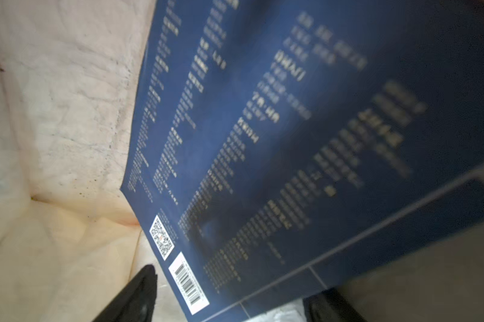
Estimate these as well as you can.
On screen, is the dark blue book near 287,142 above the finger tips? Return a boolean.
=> true
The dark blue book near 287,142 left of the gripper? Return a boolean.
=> false
